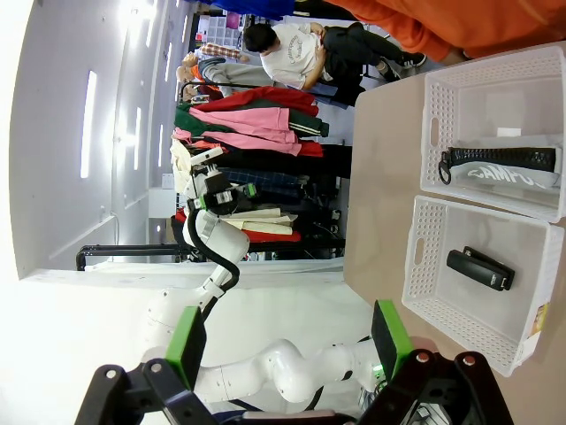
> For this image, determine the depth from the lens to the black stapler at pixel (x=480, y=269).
Roughly 42 cm from the viewpoint.
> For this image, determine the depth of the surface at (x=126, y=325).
Roughly 173 cm from the viewpoint.
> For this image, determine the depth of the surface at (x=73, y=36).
Roughly 214 cm from the viewpoint.
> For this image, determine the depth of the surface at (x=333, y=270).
Roughly 230 cm from the viewpoint.
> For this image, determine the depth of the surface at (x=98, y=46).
Roughly 270 cm from the viewpoint.
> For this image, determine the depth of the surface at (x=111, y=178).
Roughly 359 cm from the viewpoint.
